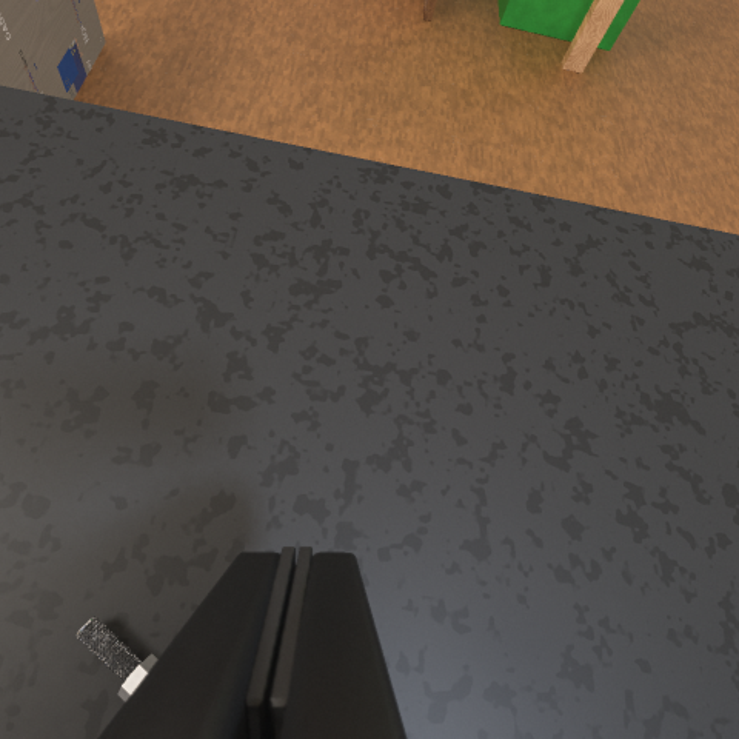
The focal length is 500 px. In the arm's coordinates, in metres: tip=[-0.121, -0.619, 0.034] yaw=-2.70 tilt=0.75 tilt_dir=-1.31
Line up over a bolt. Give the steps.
Bolt: pixel (116, 656)
Spot straight below the gripper: (284, 598)
Error right in the picture: about -0.040 m
Error up in the picture: about -0.013 m
Picture right, in the arm's axes = (cos(yaw), sin(yaw)) = (cos(-2.70), sin(-2.70)) = (-0.904, -0.427)
Picture up, in the arm's axes = (-sin(yaw), cos(yaw)) = (0.427, -0.904)
Move = error right * picture right + error up * picture up = -0.040 * (-0.904, -0.427) + (-0.013) * (0.427, -0.904) = (0.031, 0.029) m
New position = tip + move = (-0.121, -0.619) + (0.031, 0.029) = (-0.090, -0.590) m
Length of the move = sqrt(0.031^2 + 0.029^2) = 0.042 m
Lined up before the move (within 0.02 m)? 0.042 >= 0.02, so no
